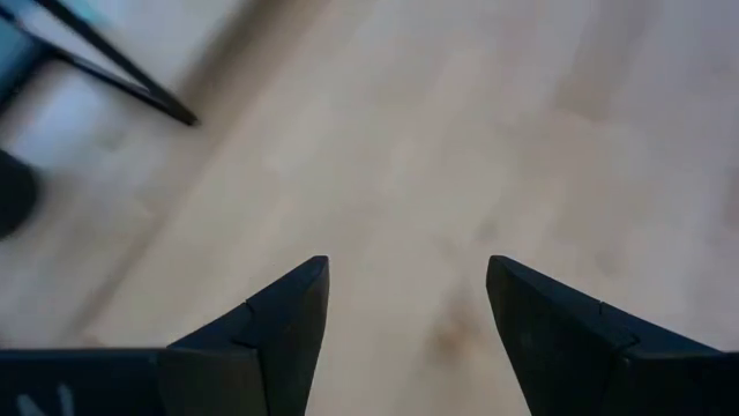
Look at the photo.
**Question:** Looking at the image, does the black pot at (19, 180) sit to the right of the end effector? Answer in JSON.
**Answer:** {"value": false}

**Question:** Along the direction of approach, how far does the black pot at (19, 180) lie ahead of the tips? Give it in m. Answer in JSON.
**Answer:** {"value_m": 0.221}

